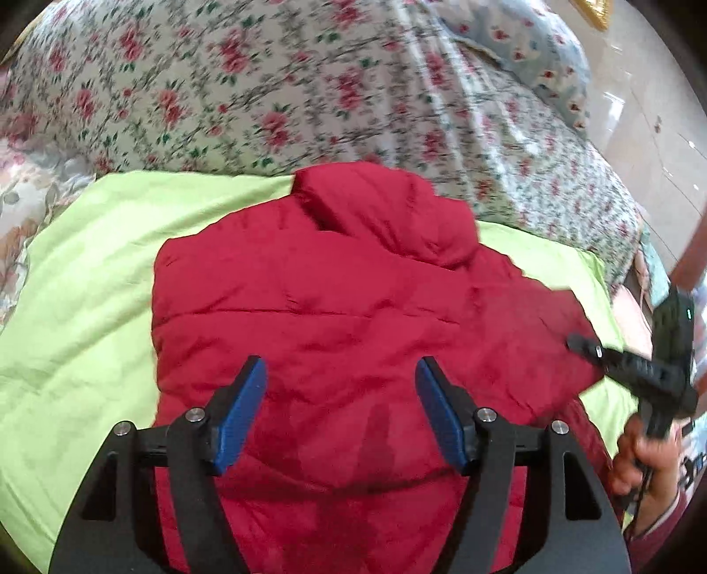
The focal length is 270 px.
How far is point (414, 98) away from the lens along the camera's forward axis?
11.01 inches

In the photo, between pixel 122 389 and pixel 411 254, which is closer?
pixel 122 389

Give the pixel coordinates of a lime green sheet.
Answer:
(80,318)

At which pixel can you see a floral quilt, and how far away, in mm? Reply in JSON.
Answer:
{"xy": [265, 88], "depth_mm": 248}

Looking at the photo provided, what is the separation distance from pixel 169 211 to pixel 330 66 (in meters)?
0.249

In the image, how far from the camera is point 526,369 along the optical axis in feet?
0.557

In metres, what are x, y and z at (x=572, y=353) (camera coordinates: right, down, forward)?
(0.228, 0.063, 0.192)

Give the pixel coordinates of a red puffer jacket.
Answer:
[336,309]

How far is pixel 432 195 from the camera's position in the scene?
0.308 meters

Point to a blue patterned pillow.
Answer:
(530, 44)

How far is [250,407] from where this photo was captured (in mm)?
91

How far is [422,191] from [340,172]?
10.6 centimetres

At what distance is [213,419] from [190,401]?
0.076 metres

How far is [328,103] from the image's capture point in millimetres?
277

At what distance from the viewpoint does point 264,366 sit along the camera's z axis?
0.363 ft

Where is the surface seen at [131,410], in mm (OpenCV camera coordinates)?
(-169, 99, 156)

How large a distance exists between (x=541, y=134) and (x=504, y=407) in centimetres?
54.5

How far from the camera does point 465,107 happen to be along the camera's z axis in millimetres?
296

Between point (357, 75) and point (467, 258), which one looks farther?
point (467, 258)

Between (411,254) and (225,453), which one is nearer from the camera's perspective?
(225,453)

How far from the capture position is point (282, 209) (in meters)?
0.241
